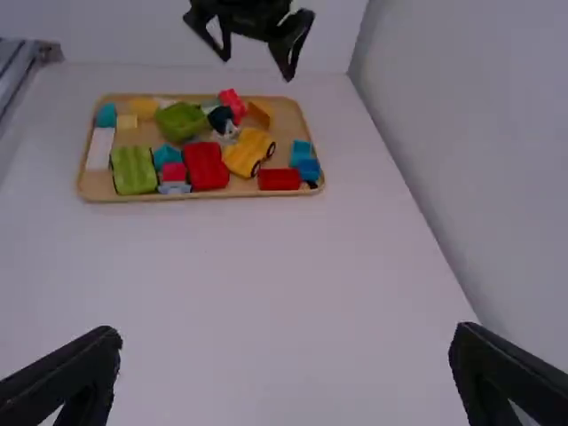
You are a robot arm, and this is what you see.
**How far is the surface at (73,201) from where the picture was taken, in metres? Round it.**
Depth: 0.49 m.

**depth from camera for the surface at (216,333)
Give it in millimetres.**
The depth is 400 mm.

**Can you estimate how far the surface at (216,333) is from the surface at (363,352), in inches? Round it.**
approx 7 in

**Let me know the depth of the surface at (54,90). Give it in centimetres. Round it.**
It's roughly 64 cm from the lens.

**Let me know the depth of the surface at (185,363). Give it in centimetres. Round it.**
Somewhere near 37 cm.

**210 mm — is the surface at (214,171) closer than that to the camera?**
Nope.

